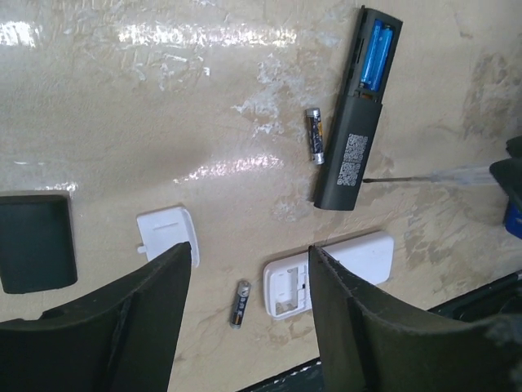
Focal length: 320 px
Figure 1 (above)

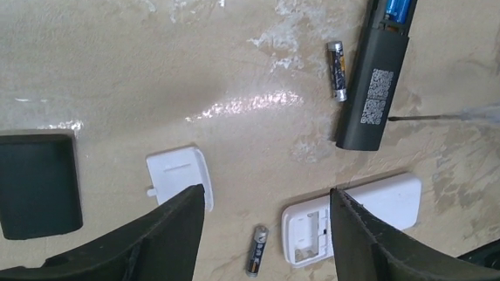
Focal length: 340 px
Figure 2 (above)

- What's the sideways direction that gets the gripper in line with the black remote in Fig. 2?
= right
